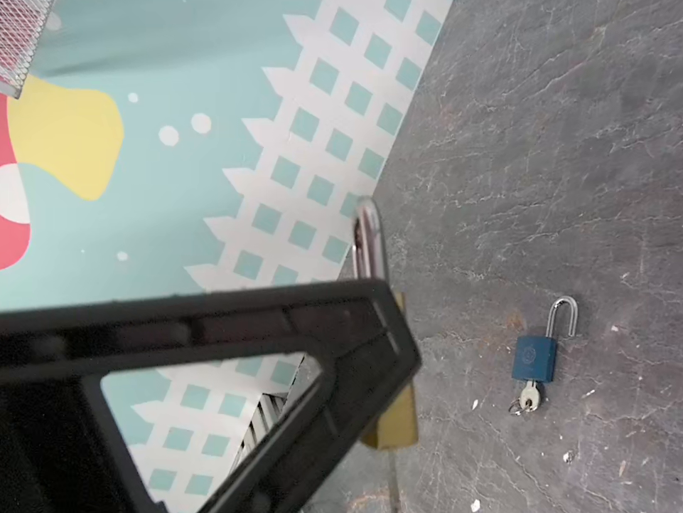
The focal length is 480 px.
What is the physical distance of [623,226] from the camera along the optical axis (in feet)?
0.827

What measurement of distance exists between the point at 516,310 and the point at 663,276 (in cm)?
9.8

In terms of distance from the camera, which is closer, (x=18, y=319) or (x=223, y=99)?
(x=18, y=319)

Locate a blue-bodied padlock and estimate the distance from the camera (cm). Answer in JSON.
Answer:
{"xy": [534, 358], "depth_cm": 26.4}

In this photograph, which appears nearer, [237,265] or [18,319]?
[18,319]

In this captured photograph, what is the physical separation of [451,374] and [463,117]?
236 mm

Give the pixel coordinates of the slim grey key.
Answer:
(394, 489)

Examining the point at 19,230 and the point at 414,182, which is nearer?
the point at 414,182

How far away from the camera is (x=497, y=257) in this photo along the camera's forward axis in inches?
13.36

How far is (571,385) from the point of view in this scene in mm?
247

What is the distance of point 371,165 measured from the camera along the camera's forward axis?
65.7cm

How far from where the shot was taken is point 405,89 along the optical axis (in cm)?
64.9

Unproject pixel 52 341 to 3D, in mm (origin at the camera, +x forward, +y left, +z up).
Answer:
(77, 42, -12)

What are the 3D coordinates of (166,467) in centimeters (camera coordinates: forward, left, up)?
(66.2, 22.9, -26.7)

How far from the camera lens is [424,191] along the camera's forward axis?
470mm

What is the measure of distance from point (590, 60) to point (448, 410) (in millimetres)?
251

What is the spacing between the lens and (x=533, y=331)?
284mm

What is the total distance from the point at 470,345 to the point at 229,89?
0.411 metres

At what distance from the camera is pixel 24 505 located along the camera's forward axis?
74 mm
